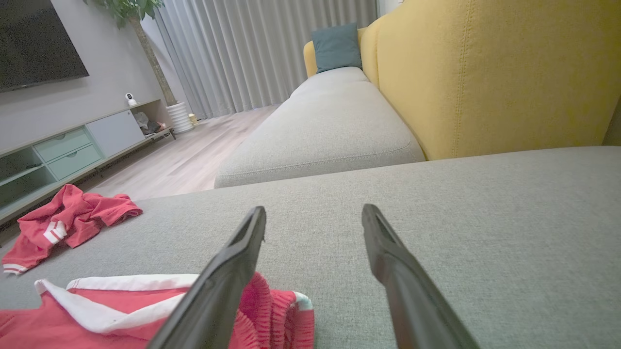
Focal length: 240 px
Range to point (252, 123)? Reply in plain English.

I'd estimate 278.1 centimetres.

quick check: the garment at (97, 315) or point (152, 39) closer to cam? Reply in plain English.

The garment at (97, 315) sits closer.

